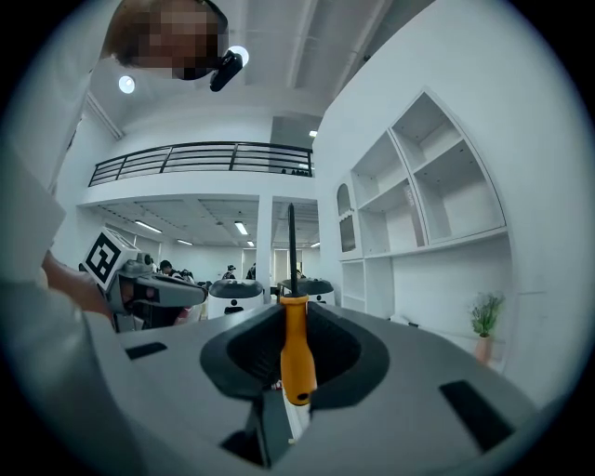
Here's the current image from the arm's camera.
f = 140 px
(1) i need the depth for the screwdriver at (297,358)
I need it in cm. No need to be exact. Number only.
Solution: 9
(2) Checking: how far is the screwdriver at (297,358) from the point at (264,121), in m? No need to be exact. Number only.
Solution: 4.07
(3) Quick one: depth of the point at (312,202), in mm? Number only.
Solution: 2407
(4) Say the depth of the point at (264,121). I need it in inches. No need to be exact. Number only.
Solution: 111
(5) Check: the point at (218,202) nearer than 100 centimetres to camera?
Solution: nope
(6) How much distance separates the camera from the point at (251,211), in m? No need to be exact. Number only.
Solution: 3.11
